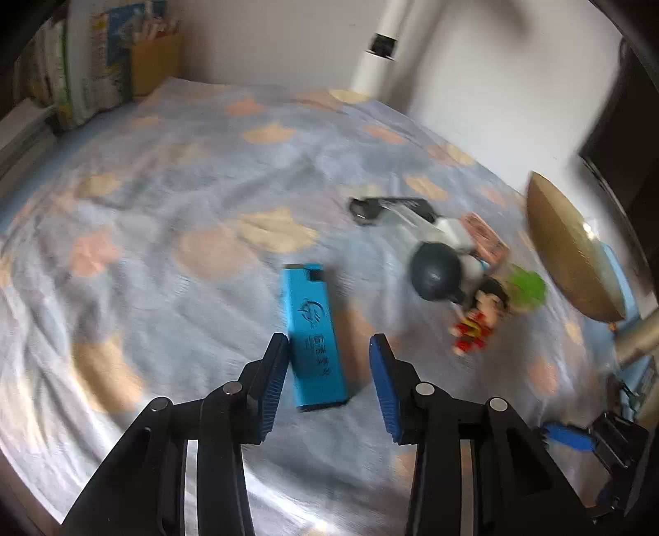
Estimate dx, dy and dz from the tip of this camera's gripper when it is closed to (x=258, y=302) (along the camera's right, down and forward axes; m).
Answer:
(-0.038, -0.020, 0.006)

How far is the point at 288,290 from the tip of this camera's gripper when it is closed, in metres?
0.033

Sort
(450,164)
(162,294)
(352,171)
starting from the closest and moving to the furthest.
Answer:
(162,294), (352,171), (450,164)

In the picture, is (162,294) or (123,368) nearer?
(123,368)

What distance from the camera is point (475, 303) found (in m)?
0.151

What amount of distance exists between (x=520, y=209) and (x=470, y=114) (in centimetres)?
17.8

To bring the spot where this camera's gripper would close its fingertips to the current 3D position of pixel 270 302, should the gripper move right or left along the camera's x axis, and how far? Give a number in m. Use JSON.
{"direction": "left", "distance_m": 0.031}

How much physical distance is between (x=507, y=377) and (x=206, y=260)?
227mm

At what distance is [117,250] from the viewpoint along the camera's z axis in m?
0.127

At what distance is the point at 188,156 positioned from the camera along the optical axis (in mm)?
195

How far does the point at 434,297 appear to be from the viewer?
0.148m

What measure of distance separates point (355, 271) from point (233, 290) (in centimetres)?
7.8

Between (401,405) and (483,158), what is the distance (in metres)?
0.463

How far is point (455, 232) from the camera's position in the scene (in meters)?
0.179

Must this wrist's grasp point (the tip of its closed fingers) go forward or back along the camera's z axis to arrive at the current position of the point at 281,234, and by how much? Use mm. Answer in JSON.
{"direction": "forward", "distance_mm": 37}

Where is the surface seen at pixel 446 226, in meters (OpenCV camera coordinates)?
(0.095, -0.039, 0.182)

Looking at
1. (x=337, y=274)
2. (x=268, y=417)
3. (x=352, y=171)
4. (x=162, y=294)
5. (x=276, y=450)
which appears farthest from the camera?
(x=352, y=171)

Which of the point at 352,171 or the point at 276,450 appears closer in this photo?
the point at 276,450

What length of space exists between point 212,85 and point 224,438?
436 millimetres

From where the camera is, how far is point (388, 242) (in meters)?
0.188

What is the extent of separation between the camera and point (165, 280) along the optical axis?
128 millimetres

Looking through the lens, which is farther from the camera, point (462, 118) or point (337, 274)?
point (462, 118)

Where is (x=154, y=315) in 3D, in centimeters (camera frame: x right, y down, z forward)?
(-9.5, 2.2, 11.5)

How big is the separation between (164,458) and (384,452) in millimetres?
104

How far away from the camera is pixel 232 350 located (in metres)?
0.118

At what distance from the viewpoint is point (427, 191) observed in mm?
251

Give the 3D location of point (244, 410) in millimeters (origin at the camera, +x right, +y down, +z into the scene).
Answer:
(-26, 43, 70)
